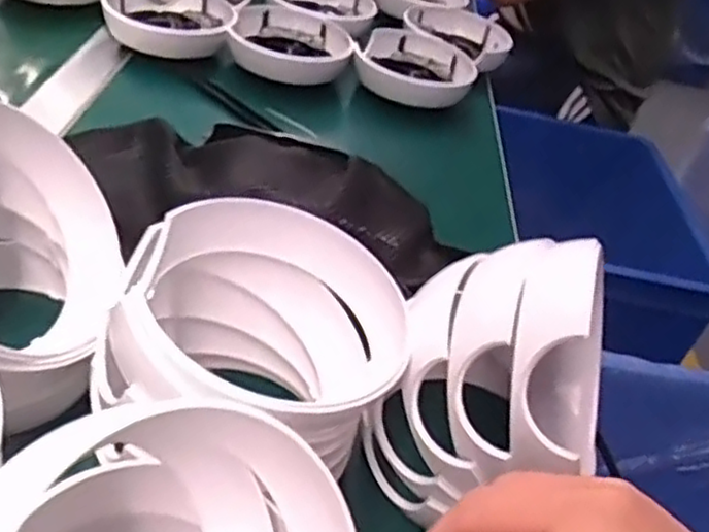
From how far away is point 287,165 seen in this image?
47.0cm

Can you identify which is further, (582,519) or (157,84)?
(157,84)

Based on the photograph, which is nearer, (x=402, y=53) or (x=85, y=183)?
(x=85, y=183)

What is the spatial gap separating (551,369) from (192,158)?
249 mm

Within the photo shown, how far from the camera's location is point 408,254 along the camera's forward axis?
43.1cm

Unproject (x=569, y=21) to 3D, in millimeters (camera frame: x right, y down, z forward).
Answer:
(335, -382, 1137)

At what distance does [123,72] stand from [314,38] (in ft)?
0.608

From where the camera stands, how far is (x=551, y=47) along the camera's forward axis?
117.9cm

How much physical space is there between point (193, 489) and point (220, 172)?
0.789ft

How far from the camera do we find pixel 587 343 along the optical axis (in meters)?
0.357

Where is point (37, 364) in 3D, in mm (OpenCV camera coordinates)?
(-127, 39, 292)

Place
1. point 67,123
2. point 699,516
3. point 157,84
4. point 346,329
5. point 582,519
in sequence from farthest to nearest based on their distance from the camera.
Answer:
point 699,516 > point 157,84 > point 67,123 > point 346,329 > point 582,519

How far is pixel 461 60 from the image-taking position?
2.361ft

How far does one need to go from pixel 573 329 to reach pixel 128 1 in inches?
23.33

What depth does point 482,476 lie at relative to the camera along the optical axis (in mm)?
295

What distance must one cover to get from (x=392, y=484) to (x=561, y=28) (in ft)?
3.227

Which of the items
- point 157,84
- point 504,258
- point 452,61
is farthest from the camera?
point 452,61

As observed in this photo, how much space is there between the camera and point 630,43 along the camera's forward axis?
124.2 centimetres

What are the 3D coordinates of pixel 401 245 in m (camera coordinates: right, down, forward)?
(0.028, -0.012, 0.432)

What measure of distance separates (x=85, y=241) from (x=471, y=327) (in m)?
0.197

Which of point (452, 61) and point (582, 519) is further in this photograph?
point (452, 61)

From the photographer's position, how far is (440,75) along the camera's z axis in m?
0.722

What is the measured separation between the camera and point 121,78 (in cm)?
63.6
